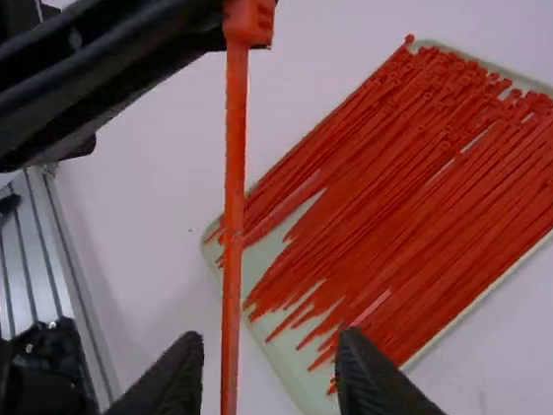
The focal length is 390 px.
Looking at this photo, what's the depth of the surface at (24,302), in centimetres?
The surface at (24,302) sits about 52.2 centimetres away.

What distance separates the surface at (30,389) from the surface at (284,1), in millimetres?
Around 643 millimetres.

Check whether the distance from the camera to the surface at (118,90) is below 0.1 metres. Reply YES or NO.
YES

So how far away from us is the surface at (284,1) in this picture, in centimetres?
Depth: 64.8 centimetres.

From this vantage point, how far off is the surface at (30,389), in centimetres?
The camera is 35.2 centimetres from the surface at (30,389).

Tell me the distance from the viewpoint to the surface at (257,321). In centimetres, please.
40.0 centimetres.

